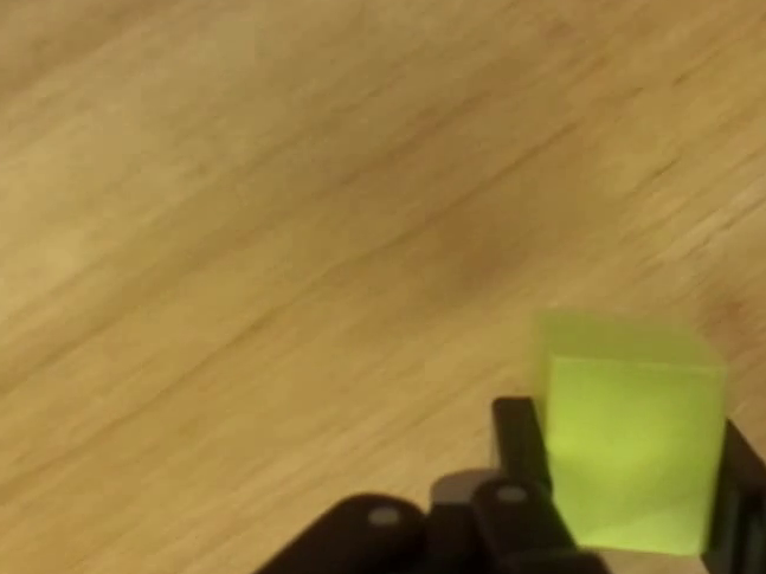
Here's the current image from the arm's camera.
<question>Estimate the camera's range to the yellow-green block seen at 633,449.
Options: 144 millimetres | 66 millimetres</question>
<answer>144 millimetres</answer>
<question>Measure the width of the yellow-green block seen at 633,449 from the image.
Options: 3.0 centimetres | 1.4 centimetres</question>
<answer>3.0 centimetres</answer>
